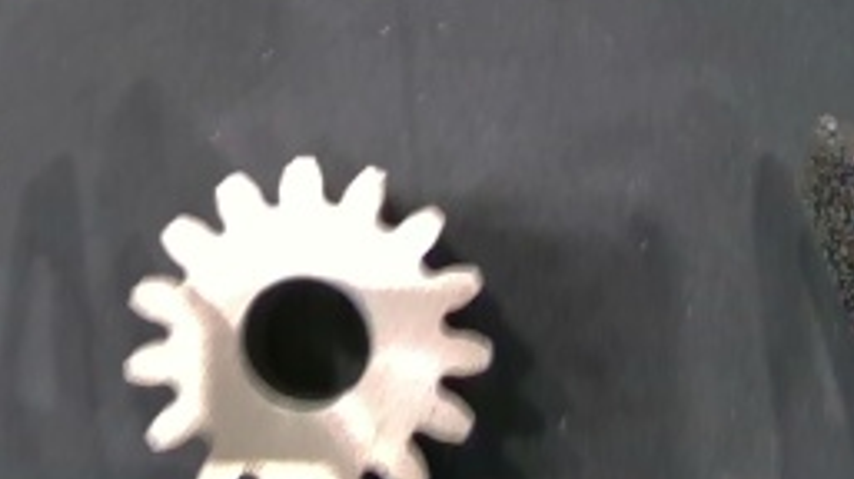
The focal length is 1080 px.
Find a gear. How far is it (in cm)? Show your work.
Location: (300, 437)
Edge pixels: (171, 331), (485, 361)
Size in the image = √((485 - 171)² + (361 - 331)²) = 315 px
Actual size ≈ 3.7 cm
Distance from the camera = focal length × actual size / size in the image = 1080 × 3.7 / 315 = 12.7 cm
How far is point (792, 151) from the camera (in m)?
0.15
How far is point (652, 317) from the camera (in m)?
0.15
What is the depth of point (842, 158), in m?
0.12
